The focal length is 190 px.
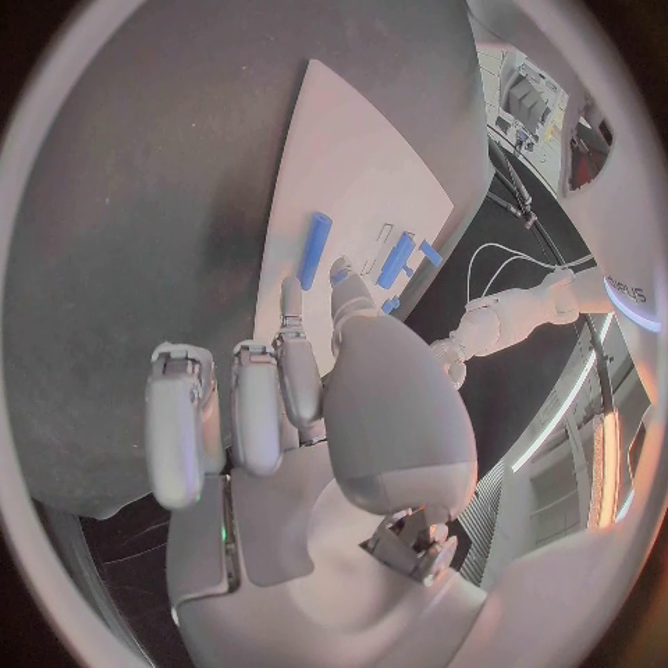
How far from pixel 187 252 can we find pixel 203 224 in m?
0.015

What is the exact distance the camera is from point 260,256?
0.121 m

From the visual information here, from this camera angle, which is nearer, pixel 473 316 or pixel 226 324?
pixel 226 324

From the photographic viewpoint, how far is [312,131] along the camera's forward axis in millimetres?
80

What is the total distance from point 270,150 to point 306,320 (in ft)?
0.501

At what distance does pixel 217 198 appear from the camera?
0.076 m

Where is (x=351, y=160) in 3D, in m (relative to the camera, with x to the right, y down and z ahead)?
(0.017, -0.096, 0.109)

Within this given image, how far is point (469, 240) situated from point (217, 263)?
892mm

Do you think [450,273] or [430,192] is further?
[450,273]

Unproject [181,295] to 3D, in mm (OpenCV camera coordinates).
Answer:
(-89, -18, 93)

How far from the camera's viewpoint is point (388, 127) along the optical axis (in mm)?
105

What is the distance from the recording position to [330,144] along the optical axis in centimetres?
9.2

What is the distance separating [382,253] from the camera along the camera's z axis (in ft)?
0.663

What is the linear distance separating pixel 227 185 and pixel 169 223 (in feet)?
0.106

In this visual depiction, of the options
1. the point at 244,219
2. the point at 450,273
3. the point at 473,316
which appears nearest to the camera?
the point at 244,219

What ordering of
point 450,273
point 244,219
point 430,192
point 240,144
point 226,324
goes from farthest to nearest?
point 450,273 → point 430,192 → point 226,324 → point 244,219 → point 240,144

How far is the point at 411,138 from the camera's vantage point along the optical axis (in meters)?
0.125

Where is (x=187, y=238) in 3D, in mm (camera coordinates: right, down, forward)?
(-72, -39, 76)

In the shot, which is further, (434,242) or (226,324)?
(434,242)

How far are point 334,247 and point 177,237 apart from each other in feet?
0.405

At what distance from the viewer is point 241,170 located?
75 mm

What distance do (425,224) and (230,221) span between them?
0.958 ft

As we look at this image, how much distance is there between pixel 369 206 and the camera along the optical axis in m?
0.154
